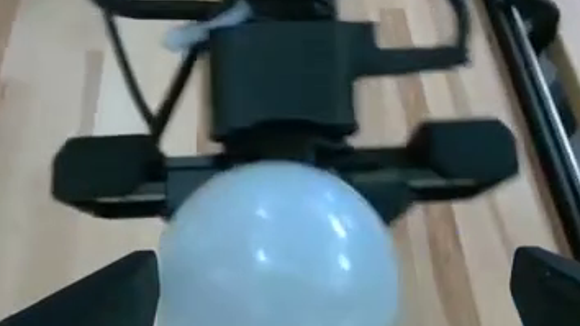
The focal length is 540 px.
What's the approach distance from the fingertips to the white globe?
0.017m forward.
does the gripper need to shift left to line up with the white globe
Yes
